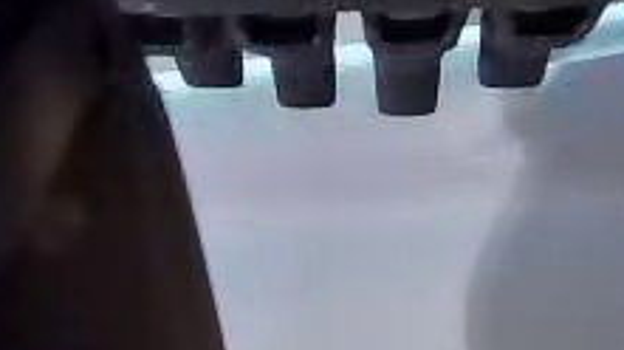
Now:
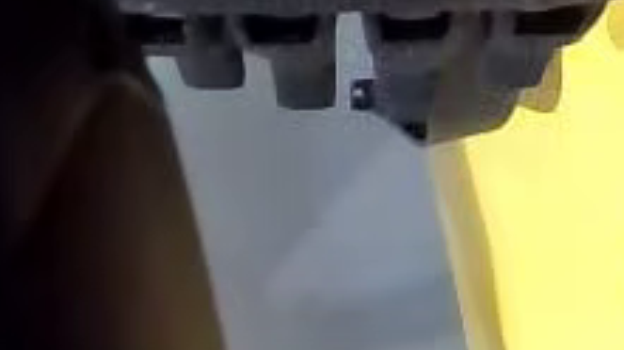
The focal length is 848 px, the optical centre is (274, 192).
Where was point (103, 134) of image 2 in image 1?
on the gripper
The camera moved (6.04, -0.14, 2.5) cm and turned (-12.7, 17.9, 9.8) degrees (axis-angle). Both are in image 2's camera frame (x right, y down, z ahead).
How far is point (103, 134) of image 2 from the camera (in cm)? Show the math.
Match in image 1: it moves with the camera, so can't triangulate
Depth ≈ 6.0 cm
